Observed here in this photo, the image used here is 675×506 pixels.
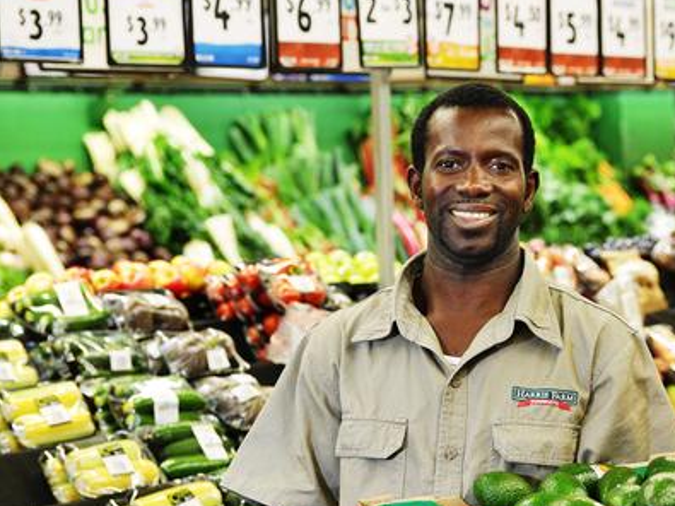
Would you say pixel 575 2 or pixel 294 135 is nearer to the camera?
pixel 575 2

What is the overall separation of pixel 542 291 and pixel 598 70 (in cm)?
323

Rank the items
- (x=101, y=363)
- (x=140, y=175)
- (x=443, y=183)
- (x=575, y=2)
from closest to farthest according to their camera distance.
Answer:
(x=443, y=183) → (x=101, y=363) → (x=575, y=2) → (x=140, y=175)

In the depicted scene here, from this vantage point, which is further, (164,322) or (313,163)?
(313,163)

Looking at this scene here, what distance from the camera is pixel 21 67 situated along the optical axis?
4849 millimetres

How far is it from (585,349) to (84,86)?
4.51 meters

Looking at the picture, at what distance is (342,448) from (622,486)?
19.0 inches

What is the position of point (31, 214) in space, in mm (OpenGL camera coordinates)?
(-1352, 169, -6135)

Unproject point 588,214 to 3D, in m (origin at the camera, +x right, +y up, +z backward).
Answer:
(1.40, 0.22, -7.55)

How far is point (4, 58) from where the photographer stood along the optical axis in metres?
3.91

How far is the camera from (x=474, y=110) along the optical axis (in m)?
2.25

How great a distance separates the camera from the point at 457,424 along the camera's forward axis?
7.35 feet

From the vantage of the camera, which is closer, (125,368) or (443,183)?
(443,183)

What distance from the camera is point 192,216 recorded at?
612 centimetres

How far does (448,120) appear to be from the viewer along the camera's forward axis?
2.26m

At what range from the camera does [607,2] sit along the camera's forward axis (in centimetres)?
540

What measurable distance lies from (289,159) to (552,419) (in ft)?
16.0

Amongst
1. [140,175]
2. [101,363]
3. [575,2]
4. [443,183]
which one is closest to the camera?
[443,183]

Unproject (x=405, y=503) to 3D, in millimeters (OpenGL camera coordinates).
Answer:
(106, -389, -2109)

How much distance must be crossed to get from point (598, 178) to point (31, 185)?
373cm

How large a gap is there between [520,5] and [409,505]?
3.28m

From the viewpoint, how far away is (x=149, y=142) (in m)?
6.51

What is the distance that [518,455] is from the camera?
2.20 meters
